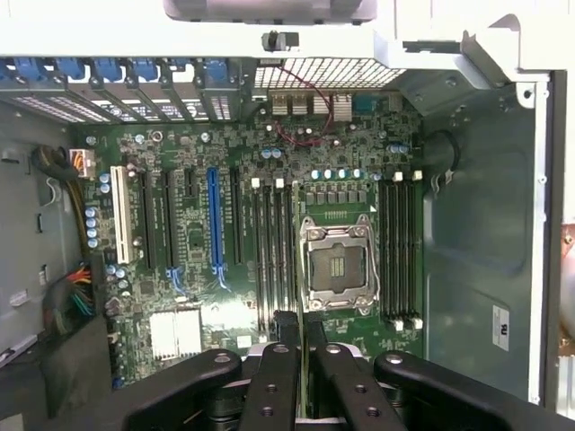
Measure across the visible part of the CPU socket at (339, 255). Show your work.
Physical size ~ 8.3 cm
Edge pixels: (338, 225), (341, 308)
Size in the image = sqrt((341 - 338)**2 + (308 - 225)**2) = 83 px
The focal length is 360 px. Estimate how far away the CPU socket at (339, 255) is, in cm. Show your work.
Depth = focal length * physical size / size in the image = 360 * 8.3 / 83 = 36.0 cm
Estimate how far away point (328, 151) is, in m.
0.344
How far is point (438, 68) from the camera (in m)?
0.211
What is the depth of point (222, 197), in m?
0.334
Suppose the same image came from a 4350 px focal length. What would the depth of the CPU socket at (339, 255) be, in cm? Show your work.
Depth = focal length * physical size / size in the image = 4350 * 8.3 / 83 = 435.0 cm
